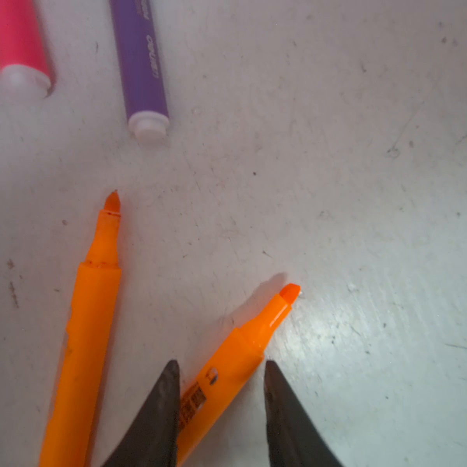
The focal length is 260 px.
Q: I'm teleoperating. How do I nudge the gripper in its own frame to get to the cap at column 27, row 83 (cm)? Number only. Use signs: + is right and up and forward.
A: -7.0, 8.9, 4.5
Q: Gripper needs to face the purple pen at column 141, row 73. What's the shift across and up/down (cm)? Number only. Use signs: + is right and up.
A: -2.9, 9.3
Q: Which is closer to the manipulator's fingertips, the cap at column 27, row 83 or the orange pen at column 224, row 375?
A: orange pen
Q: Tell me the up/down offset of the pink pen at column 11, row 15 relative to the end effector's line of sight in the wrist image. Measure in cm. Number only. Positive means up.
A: 11.0
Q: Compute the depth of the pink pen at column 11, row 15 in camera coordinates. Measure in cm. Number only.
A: 9.6
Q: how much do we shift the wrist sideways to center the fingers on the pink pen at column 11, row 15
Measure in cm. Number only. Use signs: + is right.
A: -7.6
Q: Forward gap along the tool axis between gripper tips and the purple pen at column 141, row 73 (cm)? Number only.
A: 4.9
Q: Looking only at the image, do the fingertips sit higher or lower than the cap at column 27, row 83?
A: lower
